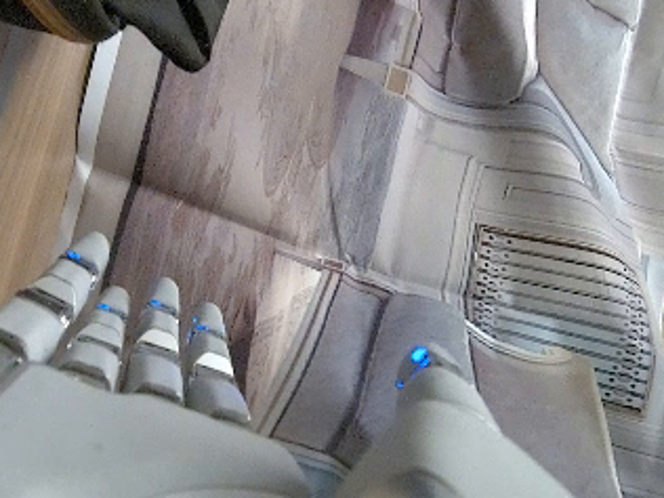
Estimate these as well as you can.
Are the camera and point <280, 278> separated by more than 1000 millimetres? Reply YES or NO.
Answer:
NO
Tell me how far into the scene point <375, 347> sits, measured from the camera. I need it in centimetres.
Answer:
45.3 centimetres, roughly.
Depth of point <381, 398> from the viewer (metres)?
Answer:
Roughly 0.433 metres.
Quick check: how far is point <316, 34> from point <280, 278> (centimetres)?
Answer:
Looks like 22.2 centimetres.
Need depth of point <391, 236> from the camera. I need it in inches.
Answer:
It's 19.8 inches away.
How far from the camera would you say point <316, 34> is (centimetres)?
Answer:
47.3 centimetres, roughly.
